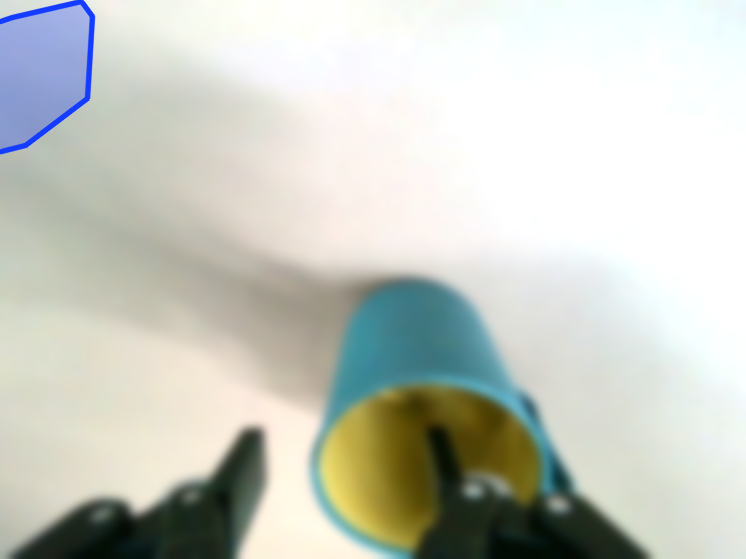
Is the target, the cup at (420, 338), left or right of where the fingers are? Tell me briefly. I'd say right.
